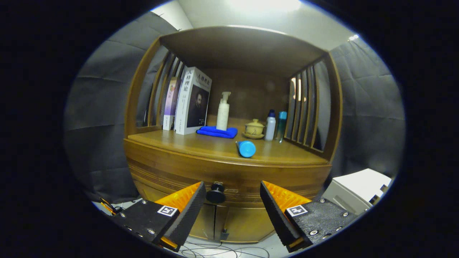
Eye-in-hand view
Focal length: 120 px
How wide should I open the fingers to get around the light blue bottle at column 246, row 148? 3.6 centimetres
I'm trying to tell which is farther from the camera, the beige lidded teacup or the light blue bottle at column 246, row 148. the beige lidded teacup
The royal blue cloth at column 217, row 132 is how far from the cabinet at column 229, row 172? 23.3 centimetres
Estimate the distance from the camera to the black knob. 16.4 centimetres
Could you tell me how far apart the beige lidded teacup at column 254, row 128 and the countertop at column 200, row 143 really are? 22.6 centimetres
